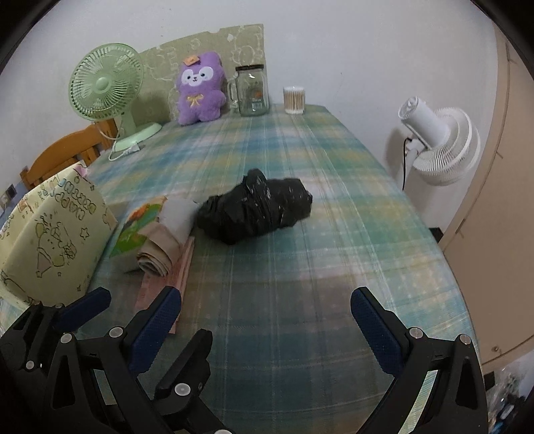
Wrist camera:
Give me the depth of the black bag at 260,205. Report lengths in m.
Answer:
The depth is 0.17 meters.
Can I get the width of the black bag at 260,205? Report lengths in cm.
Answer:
5 centimeters
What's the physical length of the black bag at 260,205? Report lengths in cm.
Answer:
Somewhere around 10 centimeters.
